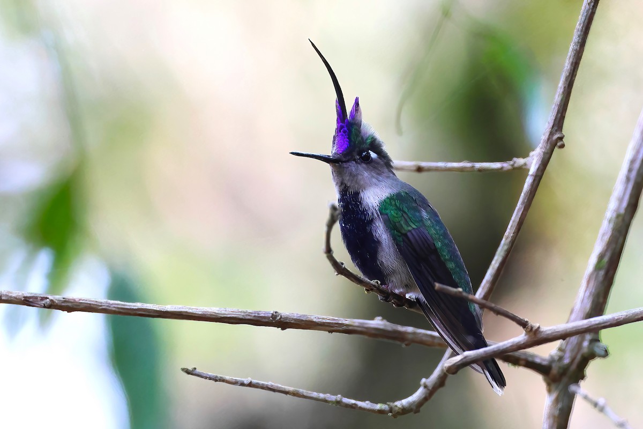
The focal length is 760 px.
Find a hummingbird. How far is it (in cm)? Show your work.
Pixel: (401, 232)
Opposite edges: (311, 42), (498, 394)
Size in pixels = √((498 - 311)² + (394 - 42)²) = 399 px
Real size ≈ 9.6 cm
Distance = focal length × real size / size in pixels = 760 × 9.6 / 399 = 18.3 cm
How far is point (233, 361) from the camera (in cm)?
23.4
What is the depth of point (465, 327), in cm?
15.6
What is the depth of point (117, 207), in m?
0.222
